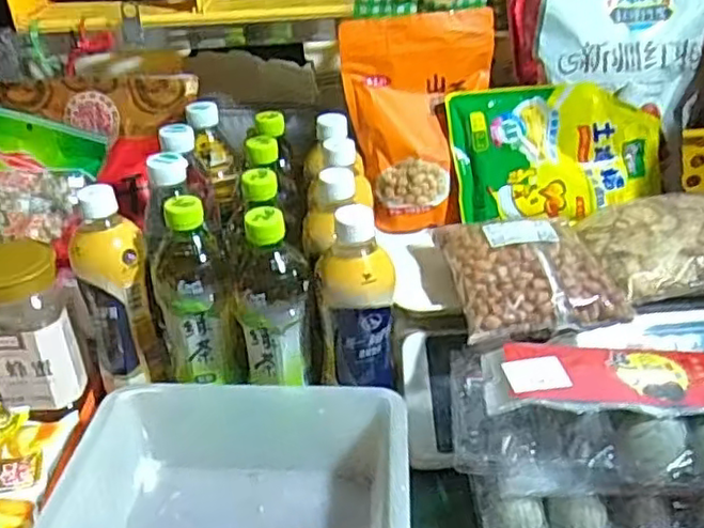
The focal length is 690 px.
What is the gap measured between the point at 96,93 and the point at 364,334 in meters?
0.423

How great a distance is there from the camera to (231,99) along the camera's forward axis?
839 mm

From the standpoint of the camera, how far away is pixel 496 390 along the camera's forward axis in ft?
1.571

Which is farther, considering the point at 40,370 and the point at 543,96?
the point at 543,96

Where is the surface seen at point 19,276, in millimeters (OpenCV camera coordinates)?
(-286, 11, 590)

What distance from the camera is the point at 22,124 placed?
0.770 meters

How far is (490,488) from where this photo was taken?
1.620 feet

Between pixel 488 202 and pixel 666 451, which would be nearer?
pixel 666 451

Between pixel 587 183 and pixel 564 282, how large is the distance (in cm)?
19.2

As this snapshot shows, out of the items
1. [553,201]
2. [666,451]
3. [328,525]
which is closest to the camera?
[666,451]

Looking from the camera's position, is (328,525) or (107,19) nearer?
(328,525)

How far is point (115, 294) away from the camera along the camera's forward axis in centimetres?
58.8

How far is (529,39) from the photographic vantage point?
724 mm

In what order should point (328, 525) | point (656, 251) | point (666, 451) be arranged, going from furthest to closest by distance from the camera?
point (656, 251)
point (328, 525)
point (666, 451)

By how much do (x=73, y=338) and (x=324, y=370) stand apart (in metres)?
0.231

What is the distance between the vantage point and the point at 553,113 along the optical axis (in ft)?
2.329

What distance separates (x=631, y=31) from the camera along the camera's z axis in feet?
2.322

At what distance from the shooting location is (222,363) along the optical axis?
1.991 ft

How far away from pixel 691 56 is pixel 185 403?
0.611 metres

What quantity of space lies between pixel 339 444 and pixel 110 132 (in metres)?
0.421

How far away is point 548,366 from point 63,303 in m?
0.418

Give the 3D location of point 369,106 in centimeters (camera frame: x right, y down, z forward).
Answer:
(1.7, -16.0, 70.3)

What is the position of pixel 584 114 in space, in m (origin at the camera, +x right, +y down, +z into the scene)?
(0.237, -0.152, 0.706)
